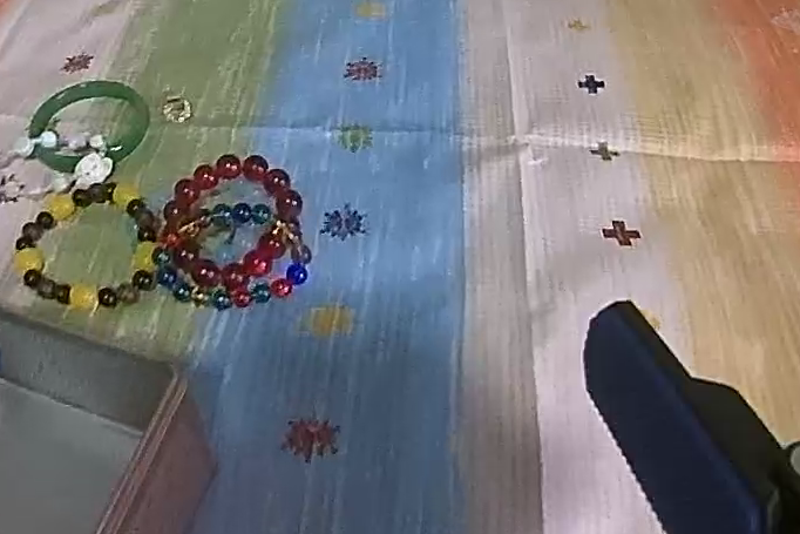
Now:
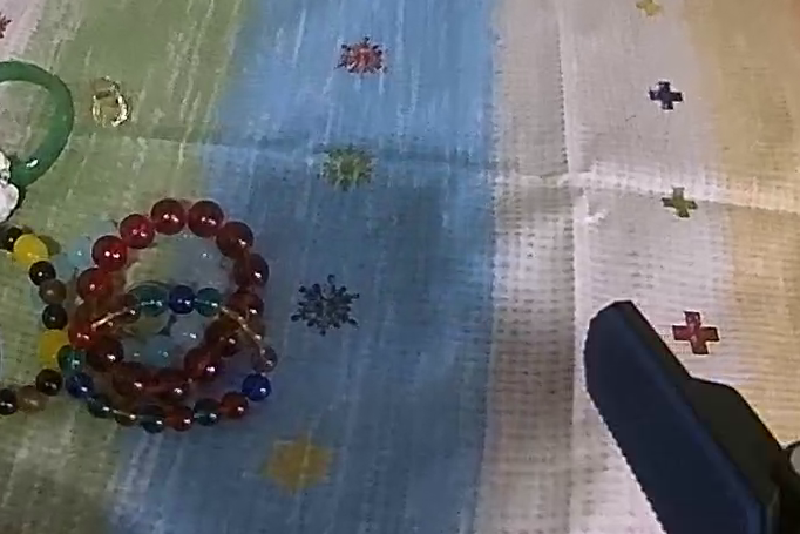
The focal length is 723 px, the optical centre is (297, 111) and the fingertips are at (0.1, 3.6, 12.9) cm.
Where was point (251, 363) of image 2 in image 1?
[293, 257]
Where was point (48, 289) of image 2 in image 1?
[141, 216]
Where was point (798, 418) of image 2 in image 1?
[714, 288]
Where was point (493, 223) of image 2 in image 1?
[461, 165]
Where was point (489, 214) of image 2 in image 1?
[459, 160]
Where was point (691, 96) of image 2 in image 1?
[612, 82]
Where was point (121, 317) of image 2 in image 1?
[198, 224]
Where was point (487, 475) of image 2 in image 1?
[469, 320]
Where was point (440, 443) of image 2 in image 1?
[433, 301]
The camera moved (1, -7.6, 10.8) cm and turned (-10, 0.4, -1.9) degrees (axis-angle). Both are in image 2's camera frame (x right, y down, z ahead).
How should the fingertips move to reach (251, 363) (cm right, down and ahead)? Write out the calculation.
Same point in image 1: (293, 257)
Lens distortion: small
Corrected for the turn = (293, 257) rotated by (10, -0.4, 1.9) degrees = (285, 129)
Parallax in y = 129 - 363 = -234 px
Pixels from centre = 129 - 111 = 18 px
Depth = (focal length * move down - pixels from centre * move ahead) / parallax = (723 * (-7.6) - 18 * 10.8) / (-234) = (-5494.8 - 194.4) / (-234) = -5689.2 / (-234) = 24.3 cm
Right of the camera ≈ -1.6 cm
Down from the camera ≈ 8.8 cm
From the fingertips = (right, down, depth) - fingertips = (-1.6, 8.8, 24.3) - (0.1, 3.6, 12.9) = (-1.7, 5.2, 11.4) cm
Between the fingers? no
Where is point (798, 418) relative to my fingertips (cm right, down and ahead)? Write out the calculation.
Same point in image 1: (714, 288)
Lens distortion: too large to triangulate
Depth ≈ 20.2 cm
Right of the camera ≈ 18.6 cm
Down from the camera ≈ 11.4 cm
From the fingertips = (right, down, depth) - fingertips = (18.6, 11.4, 20.2) - (0.1, 3.6, 12.9) = (18.5, 7.8, 7.3) cm
Between the fingers? no
